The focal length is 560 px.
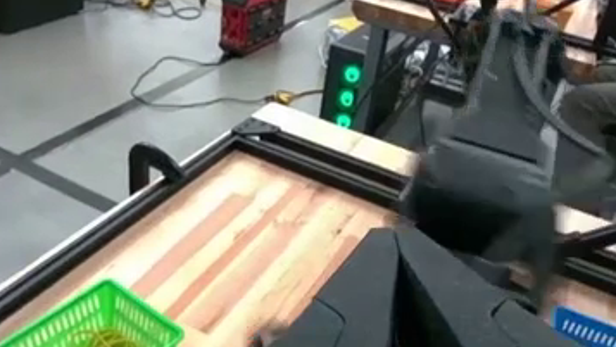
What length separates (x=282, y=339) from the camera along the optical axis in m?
0.064

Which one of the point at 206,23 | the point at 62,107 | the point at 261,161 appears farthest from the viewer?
the point at 206,23

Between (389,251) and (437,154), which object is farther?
(437,154)

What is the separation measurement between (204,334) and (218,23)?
3.588 metres

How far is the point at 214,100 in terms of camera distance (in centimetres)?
297.2

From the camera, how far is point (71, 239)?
0.687 m

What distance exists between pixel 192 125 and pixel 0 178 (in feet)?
2.776

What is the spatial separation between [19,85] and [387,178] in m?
2.547

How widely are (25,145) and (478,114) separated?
2470 mm

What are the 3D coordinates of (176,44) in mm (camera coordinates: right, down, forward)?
(-814, -812, 3535)

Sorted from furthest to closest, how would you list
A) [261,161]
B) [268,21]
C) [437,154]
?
[268,21]
[261,161]
[437,154]

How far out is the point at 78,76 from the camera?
3.005 m

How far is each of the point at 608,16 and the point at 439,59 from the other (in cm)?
135.2

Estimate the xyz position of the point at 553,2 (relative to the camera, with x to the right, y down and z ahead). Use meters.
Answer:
(0.940, -0.656, 2.059)

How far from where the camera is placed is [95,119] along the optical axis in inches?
105.21

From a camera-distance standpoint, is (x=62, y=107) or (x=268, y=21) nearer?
(x=62, y=107)

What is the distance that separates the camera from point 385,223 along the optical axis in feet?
2.672

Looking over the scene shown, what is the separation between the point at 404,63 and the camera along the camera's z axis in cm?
262.7

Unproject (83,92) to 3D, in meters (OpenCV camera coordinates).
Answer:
(-1.119, -0.409, 2.868)

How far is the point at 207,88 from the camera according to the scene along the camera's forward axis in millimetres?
3077

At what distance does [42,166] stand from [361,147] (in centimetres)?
177.1

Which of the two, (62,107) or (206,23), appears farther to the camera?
(206,23)

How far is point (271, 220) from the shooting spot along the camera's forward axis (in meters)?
0.791
